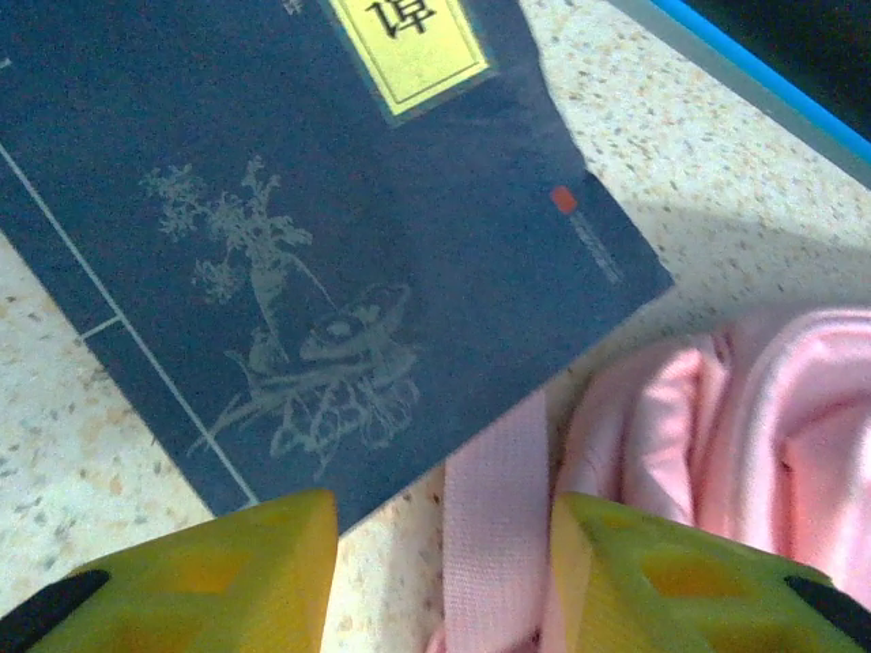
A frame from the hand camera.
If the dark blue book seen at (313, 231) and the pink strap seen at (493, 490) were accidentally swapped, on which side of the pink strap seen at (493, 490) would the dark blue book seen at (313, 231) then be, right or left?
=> right
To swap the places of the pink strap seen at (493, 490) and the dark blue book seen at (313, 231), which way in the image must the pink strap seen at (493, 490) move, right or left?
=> left
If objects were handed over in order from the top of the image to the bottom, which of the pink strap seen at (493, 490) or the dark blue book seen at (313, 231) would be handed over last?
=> the pink strap
